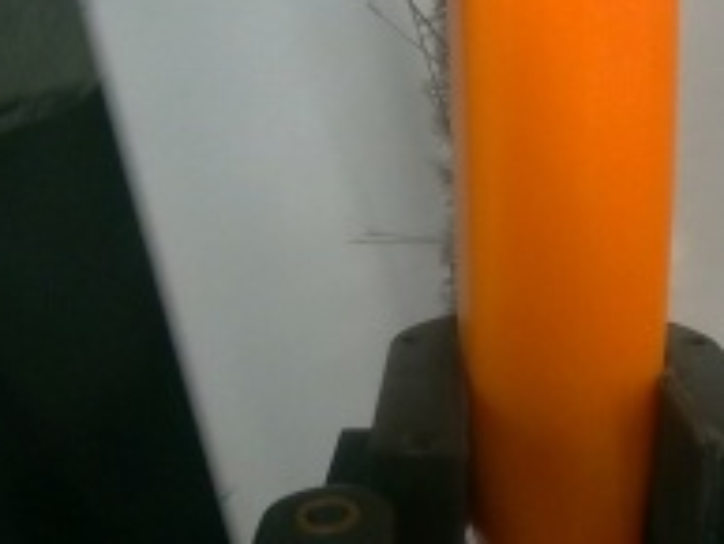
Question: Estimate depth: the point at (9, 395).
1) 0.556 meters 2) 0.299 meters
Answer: 2

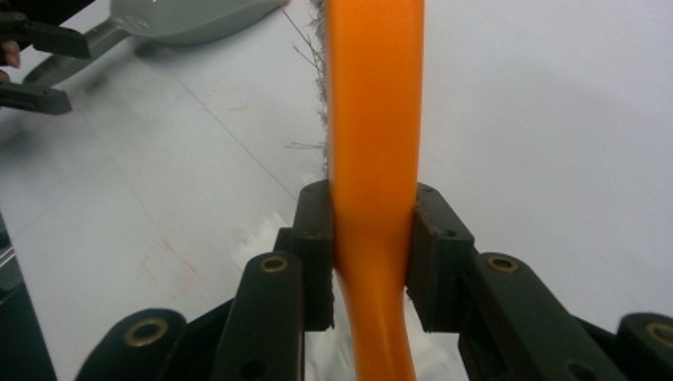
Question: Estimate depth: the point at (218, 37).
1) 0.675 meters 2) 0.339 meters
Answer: 2

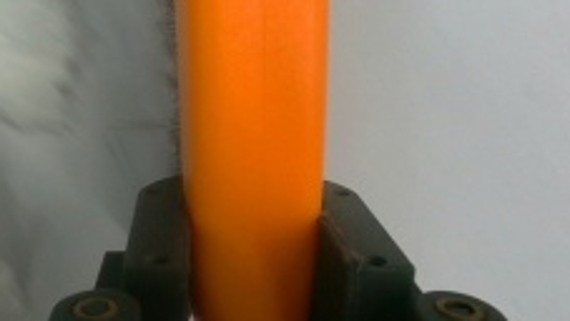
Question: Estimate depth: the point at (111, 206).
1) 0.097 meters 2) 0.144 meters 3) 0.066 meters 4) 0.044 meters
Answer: 2

